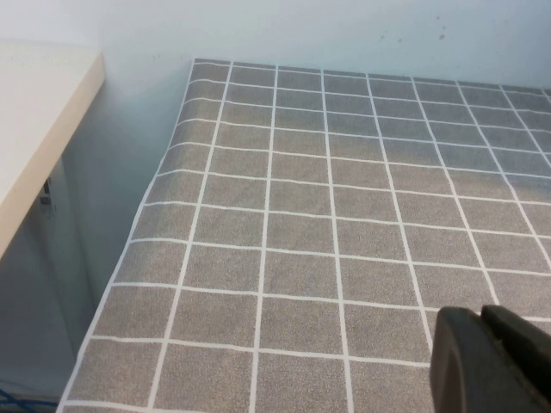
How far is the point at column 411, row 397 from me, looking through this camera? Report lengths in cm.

28.5cm

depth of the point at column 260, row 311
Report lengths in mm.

324mm

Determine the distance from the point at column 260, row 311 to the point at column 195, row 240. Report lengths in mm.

79mm

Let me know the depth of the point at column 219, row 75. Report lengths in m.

0.595m

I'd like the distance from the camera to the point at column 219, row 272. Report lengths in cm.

34.7cm

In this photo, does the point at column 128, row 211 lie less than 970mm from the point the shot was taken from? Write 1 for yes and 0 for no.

1

